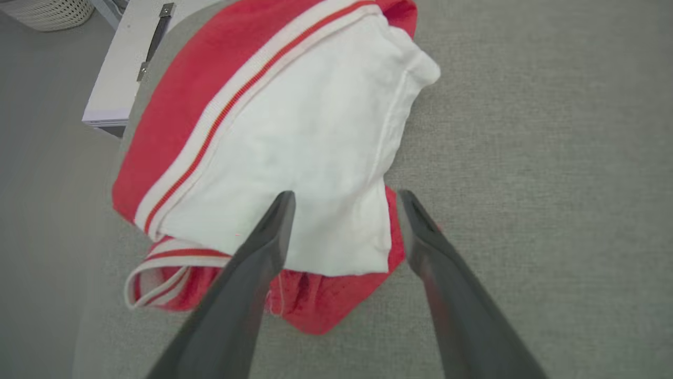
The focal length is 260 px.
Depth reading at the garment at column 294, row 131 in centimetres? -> Roughly 11.6 centimeters.
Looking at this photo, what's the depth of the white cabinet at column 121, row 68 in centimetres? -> Somewhere near 49.8 centimeters.
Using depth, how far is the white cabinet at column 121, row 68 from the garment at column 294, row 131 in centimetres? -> Looks like 59.4 centimeters.
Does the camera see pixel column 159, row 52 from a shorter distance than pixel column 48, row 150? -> Yep.
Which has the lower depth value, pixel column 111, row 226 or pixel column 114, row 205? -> Pixel column 114, row 205 is closer.
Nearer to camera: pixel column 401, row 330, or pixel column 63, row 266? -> It looks like pixel column 401, row 330 is nearer.
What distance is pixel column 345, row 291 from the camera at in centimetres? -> I'd estimate 13.3 centimeters.
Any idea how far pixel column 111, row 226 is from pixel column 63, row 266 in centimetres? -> Straight line: 63.9 centimeters.
